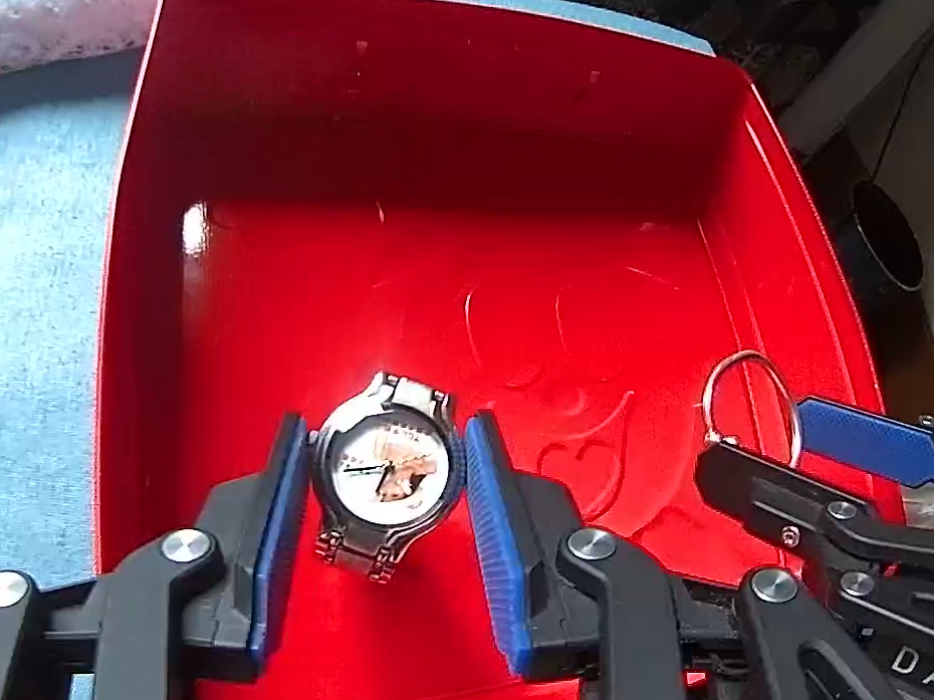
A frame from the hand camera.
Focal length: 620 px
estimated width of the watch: 0.029 m
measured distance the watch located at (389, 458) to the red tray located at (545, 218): 0.168 m
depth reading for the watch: 0.113 m
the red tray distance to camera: 0.256 m
